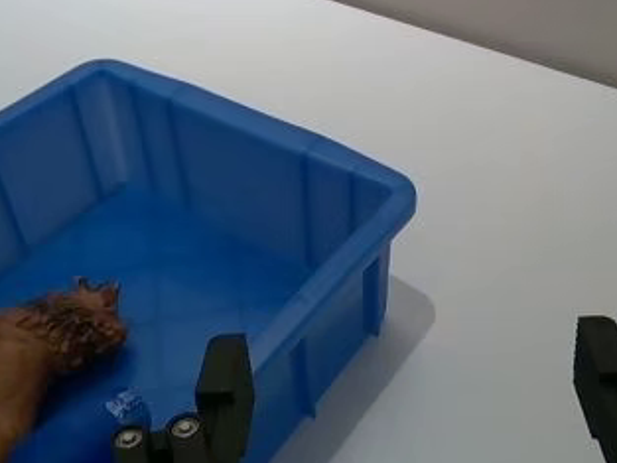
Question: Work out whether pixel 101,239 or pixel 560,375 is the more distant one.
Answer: pixel 101,239

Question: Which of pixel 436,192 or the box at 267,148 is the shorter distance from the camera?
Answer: box at 267,148

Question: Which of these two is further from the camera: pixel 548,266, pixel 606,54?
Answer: pixel 606,54

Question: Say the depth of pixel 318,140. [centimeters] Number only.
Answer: 32

